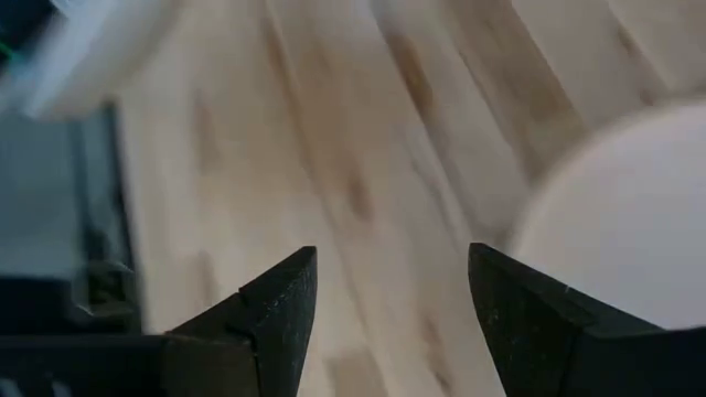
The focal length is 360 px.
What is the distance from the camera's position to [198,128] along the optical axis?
35.7 cm

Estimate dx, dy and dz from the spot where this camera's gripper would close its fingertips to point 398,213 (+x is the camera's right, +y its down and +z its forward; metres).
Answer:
(0.018, -0.009, 0.145)

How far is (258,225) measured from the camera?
305mm

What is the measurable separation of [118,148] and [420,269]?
0.375 metres

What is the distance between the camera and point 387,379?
0.240 meters

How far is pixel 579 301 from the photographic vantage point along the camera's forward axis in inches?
2.72

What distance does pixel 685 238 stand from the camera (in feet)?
0.608

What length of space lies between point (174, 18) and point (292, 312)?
44.6cm

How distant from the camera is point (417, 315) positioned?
0.238 metres

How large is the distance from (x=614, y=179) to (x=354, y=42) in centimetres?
21.2

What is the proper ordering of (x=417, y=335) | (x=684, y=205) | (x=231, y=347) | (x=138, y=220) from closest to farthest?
(x=231, y=347) → (x=684, y=205) → (x=417, y=335) → (x=138, y=220)

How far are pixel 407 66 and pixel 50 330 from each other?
16.00 inches

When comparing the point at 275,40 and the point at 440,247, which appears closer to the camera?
the point at 440,247

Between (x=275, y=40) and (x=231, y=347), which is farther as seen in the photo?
(x=275, y=40)

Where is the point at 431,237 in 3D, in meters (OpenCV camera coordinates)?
(0.049, 0.025, 0.242)

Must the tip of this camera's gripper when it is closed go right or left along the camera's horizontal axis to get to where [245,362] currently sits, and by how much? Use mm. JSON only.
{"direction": "left", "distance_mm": 28}

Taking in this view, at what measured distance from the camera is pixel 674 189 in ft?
0.624

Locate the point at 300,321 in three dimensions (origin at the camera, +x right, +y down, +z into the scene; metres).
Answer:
(-0.014, 0.029, 0.085)

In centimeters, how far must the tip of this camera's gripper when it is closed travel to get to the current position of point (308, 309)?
3.1

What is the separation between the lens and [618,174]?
7.96 inches

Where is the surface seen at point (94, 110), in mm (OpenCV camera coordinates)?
(-316, -107, 423)

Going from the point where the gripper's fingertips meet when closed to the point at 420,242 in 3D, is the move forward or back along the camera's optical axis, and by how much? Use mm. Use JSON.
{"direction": "forward", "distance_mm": 136}

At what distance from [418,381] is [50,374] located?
0.230m

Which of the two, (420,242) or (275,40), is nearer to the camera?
(420,242)

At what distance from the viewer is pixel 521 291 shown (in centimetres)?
7.6

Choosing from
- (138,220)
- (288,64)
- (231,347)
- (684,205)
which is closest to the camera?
(231,347)

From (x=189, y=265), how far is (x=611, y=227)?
33.2 centimetres
